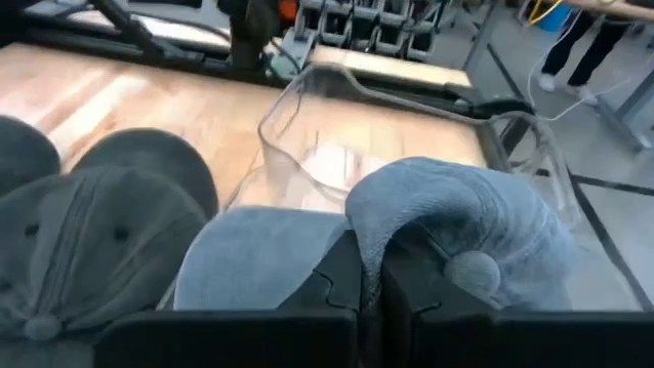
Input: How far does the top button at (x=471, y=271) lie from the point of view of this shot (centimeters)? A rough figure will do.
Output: Approx. 10 cm.
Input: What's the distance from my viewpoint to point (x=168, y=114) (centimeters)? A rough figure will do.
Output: Approx. 44 cm.
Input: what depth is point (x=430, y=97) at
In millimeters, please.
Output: Approx. 529 mm.
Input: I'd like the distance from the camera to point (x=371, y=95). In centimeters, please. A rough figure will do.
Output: Approx. 51 cm.
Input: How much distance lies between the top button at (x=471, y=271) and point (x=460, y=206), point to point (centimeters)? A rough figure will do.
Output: Approx. 2 cm.
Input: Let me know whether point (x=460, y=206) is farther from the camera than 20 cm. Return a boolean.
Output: False
